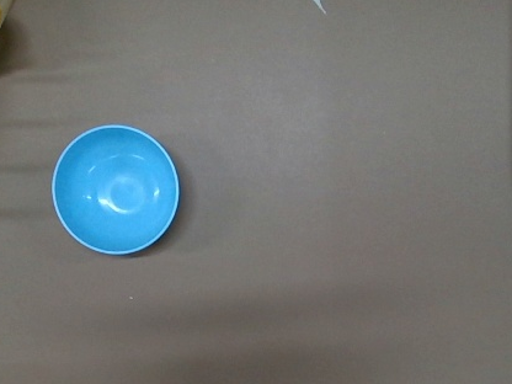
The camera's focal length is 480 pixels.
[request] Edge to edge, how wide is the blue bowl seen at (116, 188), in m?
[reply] 0.136 m
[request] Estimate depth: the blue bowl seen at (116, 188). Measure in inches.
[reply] 21.4 in
